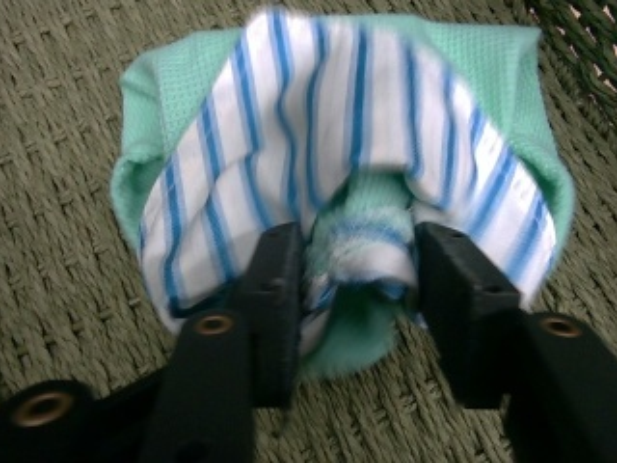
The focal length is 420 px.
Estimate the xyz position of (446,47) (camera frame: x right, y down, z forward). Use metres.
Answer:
(0.049, -0.065, 0.145)

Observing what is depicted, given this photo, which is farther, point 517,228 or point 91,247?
point 91,247

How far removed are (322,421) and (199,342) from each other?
0.099 meters

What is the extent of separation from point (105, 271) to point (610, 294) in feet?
0.636

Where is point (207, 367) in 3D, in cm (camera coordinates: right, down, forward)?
(-1.4, 1.9, 6.0)

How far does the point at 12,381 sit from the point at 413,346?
14.4 centimetres

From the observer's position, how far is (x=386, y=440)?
14.6cm

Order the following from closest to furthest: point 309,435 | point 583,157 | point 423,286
point 423,286
point 309,435
point 583,157

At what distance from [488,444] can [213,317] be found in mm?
125

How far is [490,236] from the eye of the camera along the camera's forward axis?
0.102 meters

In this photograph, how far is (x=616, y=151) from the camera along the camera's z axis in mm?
168

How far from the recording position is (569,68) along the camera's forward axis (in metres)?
0.173

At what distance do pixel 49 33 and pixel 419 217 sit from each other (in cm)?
18.4

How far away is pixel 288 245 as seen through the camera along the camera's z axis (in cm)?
8.9

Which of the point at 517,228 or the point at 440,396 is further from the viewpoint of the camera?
the point at 440,396

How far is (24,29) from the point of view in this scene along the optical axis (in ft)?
0.609

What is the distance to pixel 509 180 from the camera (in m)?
0.104

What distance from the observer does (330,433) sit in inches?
5.77

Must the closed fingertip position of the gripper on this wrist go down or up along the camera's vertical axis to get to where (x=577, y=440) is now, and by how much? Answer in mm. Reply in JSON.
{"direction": "down", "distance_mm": 18}

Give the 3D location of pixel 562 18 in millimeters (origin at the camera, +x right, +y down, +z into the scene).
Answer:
(104, -87, 166)

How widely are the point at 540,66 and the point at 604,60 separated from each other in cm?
2.6

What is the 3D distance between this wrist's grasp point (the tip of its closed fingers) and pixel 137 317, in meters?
0.092

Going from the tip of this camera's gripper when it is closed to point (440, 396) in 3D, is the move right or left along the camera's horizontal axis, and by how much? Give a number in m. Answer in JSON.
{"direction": "right", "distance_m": 0.034}

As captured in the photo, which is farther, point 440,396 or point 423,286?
point 440,396

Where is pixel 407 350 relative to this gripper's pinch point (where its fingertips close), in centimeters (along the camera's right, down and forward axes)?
(2.3, 3.6, 4.0)

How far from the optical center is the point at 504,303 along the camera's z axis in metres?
0.071

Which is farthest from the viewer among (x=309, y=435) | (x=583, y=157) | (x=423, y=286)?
(x=583, y=157)
